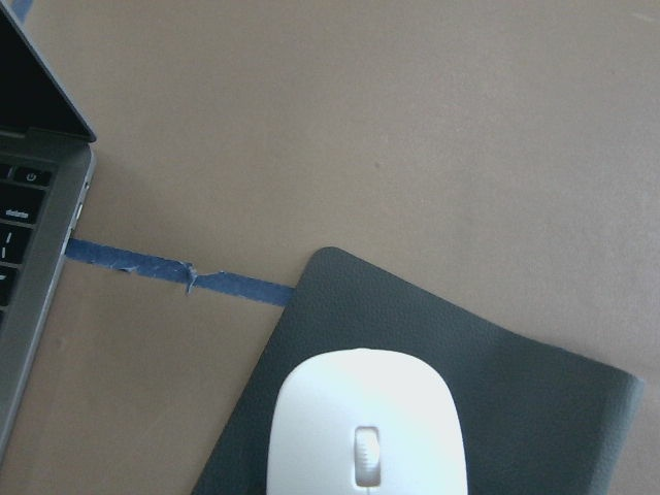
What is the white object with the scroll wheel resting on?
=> It is on top of a dark grey mat.
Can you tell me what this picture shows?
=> It shows a brown surface with a white computer mouse on a dark mat, a strip of blue tape, and part of a laptop at the left edge.
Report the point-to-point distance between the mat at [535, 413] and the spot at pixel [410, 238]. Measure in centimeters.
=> 10 cm
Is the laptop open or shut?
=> The laptop is open, with some of its keys showing.
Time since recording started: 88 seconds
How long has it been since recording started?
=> 88 seconds
